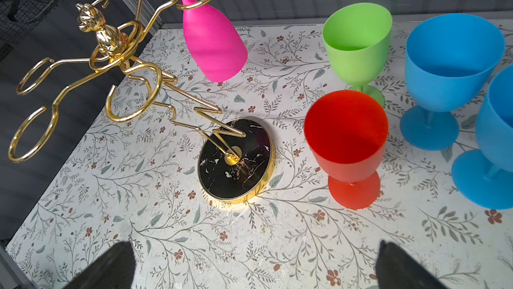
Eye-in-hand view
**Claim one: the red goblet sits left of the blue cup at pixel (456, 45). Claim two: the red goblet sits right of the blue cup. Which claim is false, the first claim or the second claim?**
the second claim

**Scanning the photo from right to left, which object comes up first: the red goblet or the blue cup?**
the blue cup

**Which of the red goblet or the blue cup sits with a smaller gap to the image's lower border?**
the red goblet

